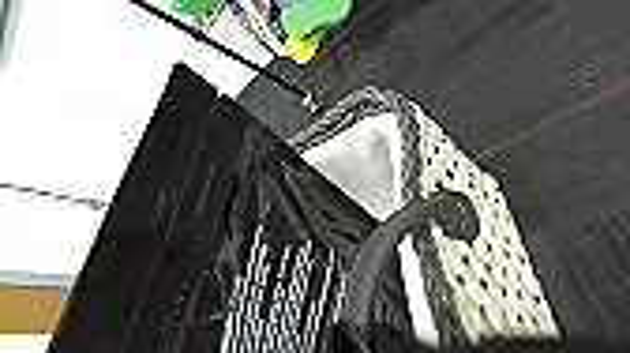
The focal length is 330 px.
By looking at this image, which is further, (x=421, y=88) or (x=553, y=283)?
(x=421, y=88)

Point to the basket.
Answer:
(470, 268)

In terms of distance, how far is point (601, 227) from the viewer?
0.613m

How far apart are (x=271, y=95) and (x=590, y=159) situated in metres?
1.482

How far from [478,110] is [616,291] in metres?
0.501

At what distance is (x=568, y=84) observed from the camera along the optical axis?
738 mm

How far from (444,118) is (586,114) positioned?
12.99 inches

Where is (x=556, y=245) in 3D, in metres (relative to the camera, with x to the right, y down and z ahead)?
(0.506, 0.134, 0.656)

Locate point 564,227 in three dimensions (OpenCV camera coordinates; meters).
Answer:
(0.521, 0.096, 0.656)

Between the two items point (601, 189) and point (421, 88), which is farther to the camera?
point (421, 88)

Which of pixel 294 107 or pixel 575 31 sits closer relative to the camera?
pixel 575 31

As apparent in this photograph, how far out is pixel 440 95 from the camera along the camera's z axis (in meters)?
0.991

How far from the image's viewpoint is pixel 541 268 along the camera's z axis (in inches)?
26.07

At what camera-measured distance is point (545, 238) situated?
2.211 ft

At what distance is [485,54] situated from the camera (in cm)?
92.3

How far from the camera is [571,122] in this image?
708 mm

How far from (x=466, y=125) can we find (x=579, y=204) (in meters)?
0.331

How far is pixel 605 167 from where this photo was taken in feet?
2.096
